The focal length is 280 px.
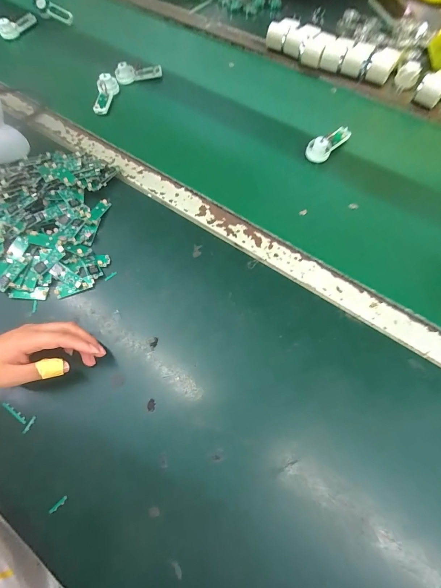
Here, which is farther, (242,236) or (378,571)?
(242,236)

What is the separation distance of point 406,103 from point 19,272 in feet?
2.436

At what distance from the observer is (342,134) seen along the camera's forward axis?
50.6cm

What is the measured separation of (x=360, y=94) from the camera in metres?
0.575

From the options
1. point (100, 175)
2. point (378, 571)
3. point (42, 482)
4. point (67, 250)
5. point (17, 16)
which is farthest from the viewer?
point (17, 16)

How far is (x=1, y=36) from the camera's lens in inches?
26.43

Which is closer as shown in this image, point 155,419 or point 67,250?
point 155,419

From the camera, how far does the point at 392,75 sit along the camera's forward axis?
1.927ft

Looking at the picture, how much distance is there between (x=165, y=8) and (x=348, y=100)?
59.2cm

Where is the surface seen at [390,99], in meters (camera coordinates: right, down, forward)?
(0.338, -0.387, 0.565)

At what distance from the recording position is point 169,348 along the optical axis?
1.168 ft

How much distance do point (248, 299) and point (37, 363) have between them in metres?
0.254

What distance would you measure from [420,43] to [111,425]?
0.982 m

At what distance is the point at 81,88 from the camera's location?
2.336 feet

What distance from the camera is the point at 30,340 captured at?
11.74 inches

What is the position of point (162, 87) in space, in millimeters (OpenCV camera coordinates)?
(-130, -462, 633)

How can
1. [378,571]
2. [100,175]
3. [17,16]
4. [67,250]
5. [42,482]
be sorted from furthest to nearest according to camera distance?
[17,16] > [100,175] > [67,250] > [42,482] > [378,571]

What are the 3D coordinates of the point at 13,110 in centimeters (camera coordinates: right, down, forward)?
(-40.1, -35.6, 54.9)

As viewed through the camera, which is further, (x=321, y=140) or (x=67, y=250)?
(x=321, y=140)

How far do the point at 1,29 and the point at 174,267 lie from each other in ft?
2.493

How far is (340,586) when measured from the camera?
0.875 ft

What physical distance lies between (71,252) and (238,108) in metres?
0.428

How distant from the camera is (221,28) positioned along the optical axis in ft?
2.258
